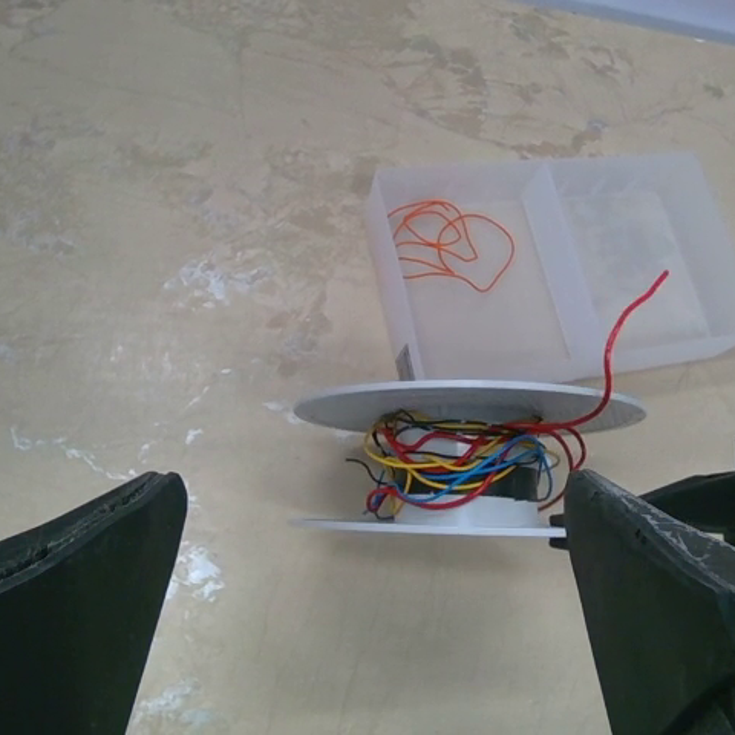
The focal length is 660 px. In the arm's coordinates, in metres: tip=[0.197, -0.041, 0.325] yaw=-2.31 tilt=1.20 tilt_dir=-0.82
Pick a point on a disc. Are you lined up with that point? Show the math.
Disc: pixel (349, 406)
Going straight down, the gripper lands at: (291, 577)
Offset right in the picture ~ 0.019 m
Offset up in the picture ~ 0.079 m
Picture right, in the arm's axes = (cos(yaw), sin(yaw)) = (cos(-2.31), sin(-2.31)) = (-0.674, -0.739)
Picture up, in the arm's axes = (-sin(yaw), cos(yaw)) = (0.739, -0.674)
Move = offset right * picture right + offset up * picture up = 0.019 * (-0.674, -0.739) + 0.079 * (0.739, -0.674) = (0.046, -0.067) m
Goal = tip + move = (0.197, -0.041) + (0.046, -0.067) = (0.243, -0.108) m
Length of the move = sqrt(0.046**2 + (-0.067)**2) = 0.081 m
Lined up (within 0.02 m)? 0.081 >= 0.02, so no
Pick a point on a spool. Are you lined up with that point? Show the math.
Spool: pixel (503, 513)
Going straight down, the gripper lands at: (291, 577)
Offset right in the picture ~ 0.095 m
Offset up in the picture ~ 0.023 m
Picture right, in the arm's axes = (cos(yaw), sin(yaw)) = (cos(-2.31), sin(-2.31)) = (-0.674, -0.739)
Picture up, in the arm's axes = (-sin(yaw), cos(yaw)) = (0.739, -0.674)
Move = offset right * picture right + offset up * picture up = 0.095 * (-0.674, -0.739) + 0.023 * (0.739, -0.674) = (-0.047, -0.086) m
Goal = tip + move = (0.197, -0.041) + (-0.047, -0.086) = (0.150, -0.127) m
Length of the move = sqrt((-0.047)**2 + (-0.086)**2) = 0.098 m
Lined up (within 0.02 m)? 0.098 >= 0.02, so no
